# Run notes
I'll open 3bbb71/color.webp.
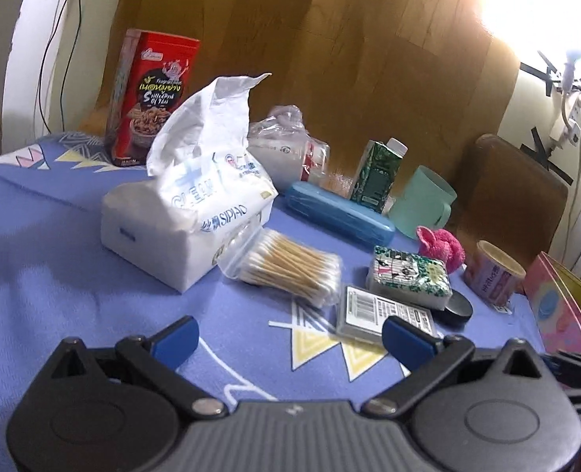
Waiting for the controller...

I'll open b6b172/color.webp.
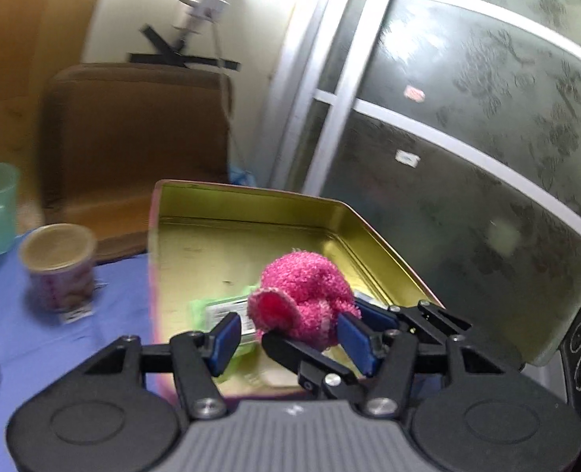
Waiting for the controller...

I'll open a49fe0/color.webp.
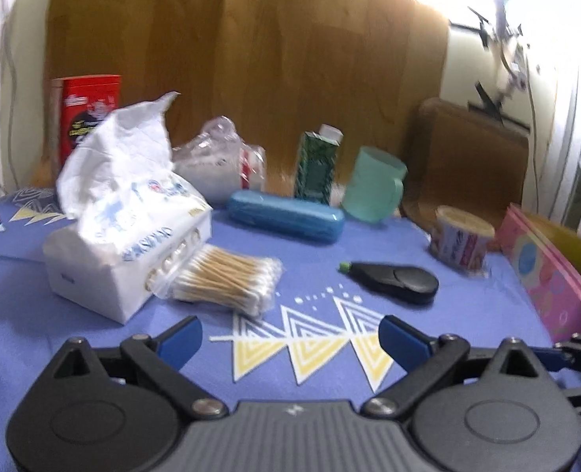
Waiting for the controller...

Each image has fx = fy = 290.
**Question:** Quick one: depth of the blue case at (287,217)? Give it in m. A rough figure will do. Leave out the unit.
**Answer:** 0.34

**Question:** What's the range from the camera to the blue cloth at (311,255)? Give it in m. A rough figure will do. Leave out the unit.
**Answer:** 0.30

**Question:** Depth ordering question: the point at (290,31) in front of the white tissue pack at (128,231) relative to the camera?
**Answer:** No

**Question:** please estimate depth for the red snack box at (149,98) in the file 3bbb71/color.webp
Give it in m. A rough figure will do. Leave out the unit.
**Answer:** 0.32

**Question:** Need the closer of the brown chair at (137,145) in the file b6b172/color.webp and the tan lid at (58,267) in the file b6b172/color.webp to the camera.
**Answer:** tan lid

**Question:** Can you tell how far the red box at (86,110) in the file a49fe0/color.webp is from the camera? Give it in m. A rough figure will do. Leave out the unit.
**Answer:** 0.28

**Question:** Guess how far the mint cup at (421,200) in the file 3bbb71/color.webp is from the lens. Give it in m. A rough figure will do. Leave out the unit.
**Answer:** 0.41

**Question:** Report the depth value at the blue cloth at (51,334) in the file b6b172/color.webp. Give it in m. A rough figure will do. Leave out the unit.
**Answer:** 0.19

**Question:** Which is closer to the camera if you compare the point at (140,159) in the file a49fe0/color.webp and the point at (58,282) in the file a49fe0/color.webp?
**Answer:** point at (58,282) in the file a49fe0/color.webp

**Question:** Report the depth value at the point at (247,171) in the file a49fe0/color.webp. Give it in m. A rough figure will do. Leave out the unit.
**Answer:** 0.39

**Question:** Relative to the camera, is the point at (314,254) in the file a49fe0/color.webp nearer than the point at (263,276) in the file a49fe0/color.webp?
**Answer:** No

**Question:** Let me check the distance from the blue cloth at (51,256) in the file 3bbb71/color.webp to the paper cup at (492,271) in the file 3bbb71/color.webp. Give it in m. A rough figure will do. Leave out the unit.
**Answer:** 0.46

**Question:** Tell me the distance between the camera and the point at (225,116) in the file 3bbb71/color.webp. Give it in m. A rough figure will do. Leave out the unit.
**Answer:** 0.23

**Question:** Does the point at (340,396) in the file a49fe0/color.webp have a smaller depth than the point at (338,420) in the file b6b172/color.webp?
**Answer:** No

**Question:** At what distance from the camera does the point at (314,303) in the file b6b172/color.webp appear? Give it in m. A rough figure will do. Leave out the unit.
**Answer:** 0.14

